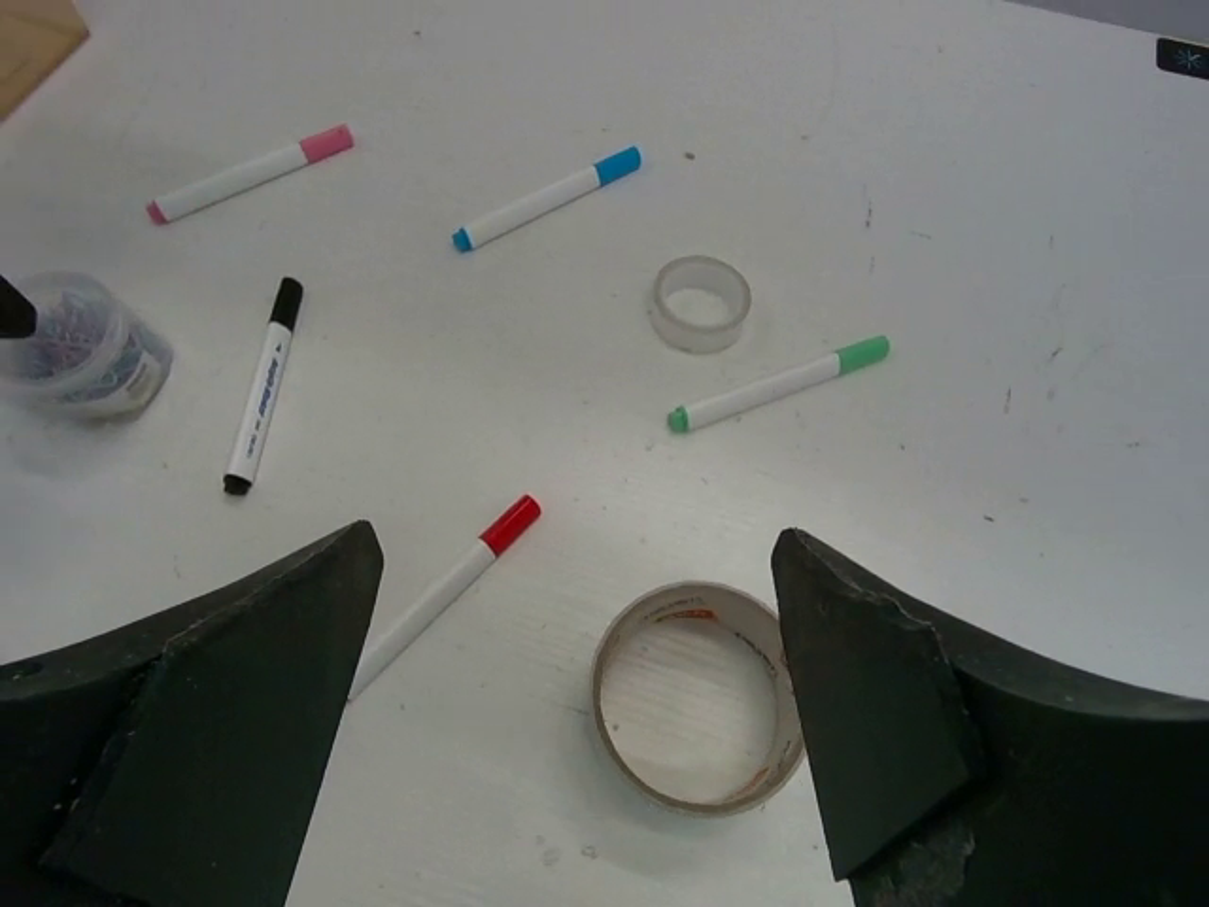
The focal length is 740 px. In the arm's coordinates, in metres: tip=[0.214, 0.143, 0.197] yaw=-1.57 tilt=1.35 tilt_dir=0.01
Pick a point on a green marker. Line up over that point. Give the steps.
Green marker: pixel (690, 416)
Spot straight below the gripper: (591, 679)
Gap right in the image ≈ 0.044 m
Gap up in the image ≈ 0.132 m
Image right, in the arm's axes = (cos(yaw), sin(yaw)) = (cos(-1.57), sin(-1.57)) = (0.001, -1.000)
Image up, in the arm's axes = (-sin(yaw), cos(yaw)) = (1.000, 0.001)
Move = gap right × image right + gap up × image up = 0.044 × (0.001, -1.000) + 0.132 × (1.000, 0.001) = (0.132, -0.044) m
New position = tip + move = (0.214, 0.143) + (0.132, -0.044) = (0.346, 0.099) m
Length of the move = √(0.132² + (-0.044)²) = 0.139 m
Lined up to begin with (within 0.02 m)? 0.139 ≥ 0.02, so no
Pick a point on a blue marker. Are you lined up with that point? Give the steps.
Blue marker: pixel (618, 165)
Spot straight below the gripper: (591, 679)
Gap right in the image ≈ 0.009 m
Gap up in the image ≈ 0.300 m
Image right, in the arm's axes = (cos(yaw), sin(yaw)) = (cos(-1.57), sin(-1.57)) = (0.001, -1.000)
Image up, in the arm's axes = (-sin(yaw), cos(yaw)) = (1.000, 0.001)
Move = gap right × image right + gap up × image up = 0.009 × (0.001, -1.000) + 0.300 × (1.000, 0.001) = (0.300, -0.009) m
New position = tip + move = (0.214, 0.143) + (0.300, -0.009) = (0.514, 0.134) m
Length of the move = √(0.300² + (-0.009)²) = 0.300 m
Lined up (within 0.02 m)? 0.300 ≥ 0.02, so no
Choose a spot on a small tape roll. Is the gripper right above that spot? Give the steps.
Small tape roll: pixel (699, 273)
Spot straight below the gripper: (591, 679)
Gap right in the image ≈ 0.053 m
Gap up in the image ≈ 0.218 m
Image right, in the arm's axes = (cos(yaw), sin(yaw)) = (cos(-1.57), sin(-1.57)) = (0.001, -1.000)
Image up, in the arm's axes = (-sin(yaw), cos(yaw)) = (1.000, 0.001)
Move = gap right × image right + gap up × image up = 0.053 × (0.001, -1.000) + 0.218 × (1.000, 0.001) = (0.218, -0.053) m
New position = tip + move = (0.214, 0.143) + (0.218, -0.053) = (0.432, 0.090) m
Length of the move = √(0.218² + (-0.053)²) = 0.224 m
Lined up (within 0.02 m)? 0.224 ≥ 0.02, so no
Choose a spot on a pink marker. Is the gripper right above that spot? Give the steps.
Pink marker: pixel (240, 178)
Spot straight below the gripper: (591, 679)
Gap right in the image ≈ -0.213 m
Gap up in the image ≈ 0.288 m
Image right, in the arm's axes = (cos(yaw), sin(yaw)) = (cos(-1.57), sin(-1.57)) = (0.001, -1.000)
Image up, in the arm's axes = (-sin(yaw), cos(yaw)) = (1.000, 0.001)
Move = gap right × image right + gap up × image up = -0.213 × (0.001, -1.000) + 0.288 × (1.000, 0.001) = (0.288, 0.213) m
New position = tip + move = (0.214, 0.143) + (0.288, 0.213) = (0.502, 0.356) m
Length of the move = √(0.288² + 0.213²) = 0.358 m
Lined up (within 0.02 m)? 0.358 ≥ 0.02, so no
